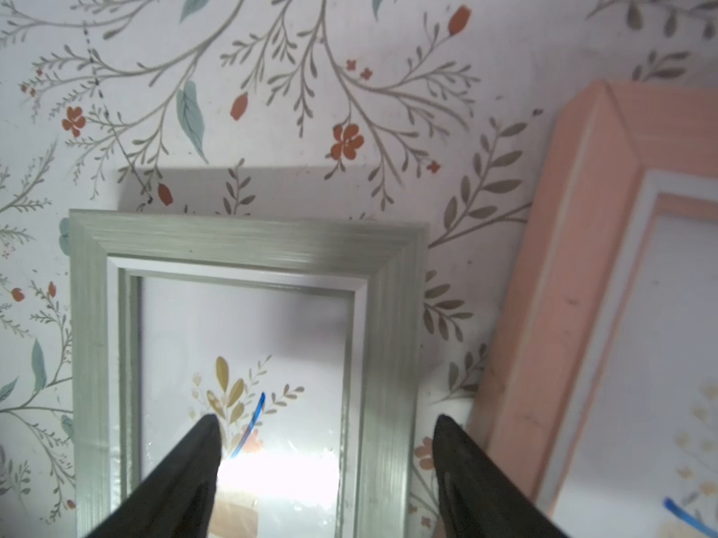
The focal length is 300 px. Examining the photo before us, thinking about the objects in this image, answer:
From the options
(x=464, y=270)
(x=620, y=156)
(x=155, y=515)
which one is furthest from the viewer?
(x=464, y=270)

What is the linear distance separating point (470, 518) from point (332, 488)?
2.56 inches

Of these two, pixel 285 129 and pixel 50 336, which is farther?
pixel 50 336

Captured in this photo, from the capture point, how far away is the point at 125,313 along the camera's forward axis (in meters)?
0.134

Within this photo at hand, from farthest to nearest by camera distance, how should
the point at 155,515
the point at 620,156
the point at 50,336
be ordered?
the point at 50,336, the point at 620,156, the point at 155,515

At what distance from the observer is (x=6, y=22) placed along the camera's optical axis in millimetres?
139

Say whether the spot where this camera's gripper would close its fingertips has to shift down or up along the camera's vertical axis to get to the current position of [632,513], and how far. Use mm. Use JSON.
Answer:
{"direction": "down", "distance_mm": 26}

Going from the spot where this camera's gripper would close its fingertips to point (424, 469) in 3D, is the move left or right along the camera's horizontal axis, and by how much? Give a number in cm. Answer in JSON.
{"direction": "right", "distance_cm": 3.5}

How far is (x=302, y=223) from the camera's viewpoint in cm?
11.4

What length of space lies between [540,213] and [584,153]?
19mm

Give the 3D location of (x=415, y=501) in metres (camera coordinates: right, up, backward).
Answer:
(0.021, -0.085, -0.123)

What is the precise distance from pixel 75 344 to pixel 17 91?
5.18 inches

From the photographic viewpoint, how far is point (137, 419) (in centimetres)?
14.2

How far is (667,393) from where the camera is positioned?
0.360 feet

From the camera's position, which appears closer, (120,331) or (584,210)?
(584,210)

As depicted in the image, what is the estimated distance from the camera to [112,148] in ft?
0.437

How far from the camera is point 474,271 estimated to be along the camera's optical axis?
11.3 centimetres

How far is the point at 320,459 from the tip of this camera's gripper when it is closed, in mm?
42

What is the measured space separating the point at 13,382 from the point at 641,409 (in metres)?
0.302

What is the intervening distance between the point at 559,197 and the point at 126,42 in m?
0.189

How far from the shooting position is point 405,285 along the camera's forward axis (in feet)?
0.368

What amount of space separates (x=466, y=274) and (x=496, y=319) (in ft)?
0.059

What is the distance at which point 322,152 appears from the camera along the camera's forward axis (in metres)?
0.118

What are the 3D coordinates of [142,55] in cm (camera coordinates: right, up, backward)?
(-10.1, 9.2, -12.7)

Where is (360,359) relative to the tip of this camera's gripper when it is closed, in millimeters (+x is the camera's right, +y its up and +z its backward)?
(10, 16, -25)

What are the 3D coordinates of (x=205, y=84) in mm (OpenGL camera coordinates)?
(-67, 75, -124)

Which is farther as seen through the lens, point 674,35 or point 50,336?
point 50,336
